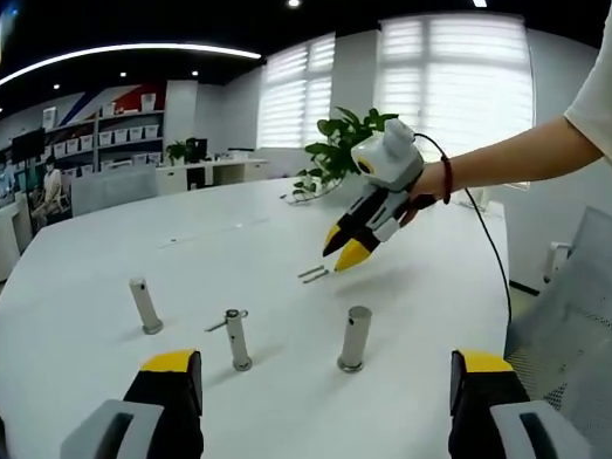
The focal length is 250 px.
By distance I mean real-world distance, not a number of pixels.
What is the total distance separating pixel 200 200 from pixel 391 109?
7.644 feet

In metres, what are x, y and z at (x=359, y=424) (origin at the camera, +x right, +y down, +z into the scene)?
(0.039, 0.149, 0.144)

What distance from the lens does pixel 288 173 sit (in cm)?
370.4

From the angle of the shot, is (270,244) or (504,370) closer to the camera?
(504,370)

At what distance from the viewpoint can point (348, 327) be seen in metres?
0.189

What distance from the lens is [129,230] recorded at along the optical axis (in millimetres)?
539

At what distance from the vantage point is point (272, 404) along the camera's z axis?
162 millimetres

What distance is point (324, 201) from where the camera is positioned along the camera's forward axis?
883 mm

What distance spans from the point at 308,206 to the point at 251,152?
138.11 inches

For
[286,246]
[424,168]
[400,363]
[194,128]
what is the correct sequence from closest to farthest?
1. [400,363]
2. [424,168]
3. [286,246]
4. [194,128]

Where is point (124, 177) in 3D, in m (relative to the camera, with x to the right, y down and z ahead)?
(-0.796, -0.240, 0.854)

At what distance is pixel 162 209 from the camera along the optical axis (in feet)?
2.433

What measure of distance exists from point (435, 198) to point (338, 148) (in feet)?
1.976

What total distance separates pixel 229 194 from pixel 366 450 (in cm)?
95.1

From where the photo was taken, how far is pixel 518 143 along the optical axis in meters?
0.208

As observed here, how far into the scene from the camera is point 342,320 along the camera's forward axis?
10.77 inches

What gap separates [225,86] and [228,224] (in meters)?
5.645

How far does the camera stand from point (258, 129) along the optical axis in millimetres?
4137

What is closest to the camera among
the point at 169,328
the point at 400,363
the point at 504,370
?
the point at 504,370

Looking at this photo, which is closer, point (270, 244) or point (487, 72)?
point (270, 244)

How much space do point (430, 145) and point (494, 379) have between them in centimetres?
251.7

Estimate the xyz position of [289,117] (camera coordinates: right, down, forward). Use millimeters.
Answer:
(-270, -1727, 3549)

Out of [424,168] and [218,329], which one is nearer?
[218,329]
